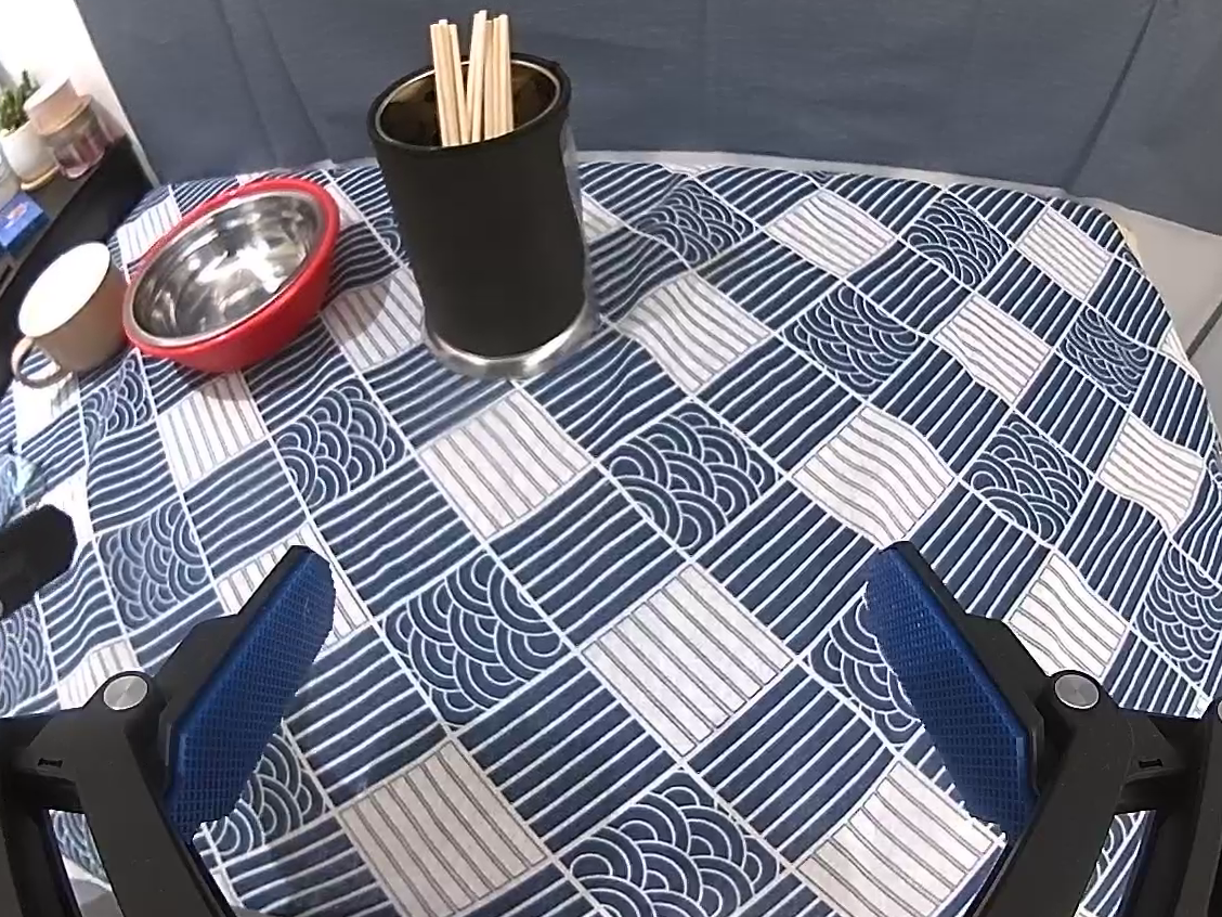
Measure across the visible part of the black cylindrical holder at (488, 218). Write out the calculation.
Actual span ≈ 9.7 cm
Opposite edges: (401, 234), (579, 206)
Span in pixels = √((579 − 401)² + (234 − 206)²) = 180 px
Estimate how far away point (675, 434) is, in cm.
37.4
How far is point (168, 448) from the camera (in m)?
0.389
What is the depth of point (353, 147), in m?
0.562
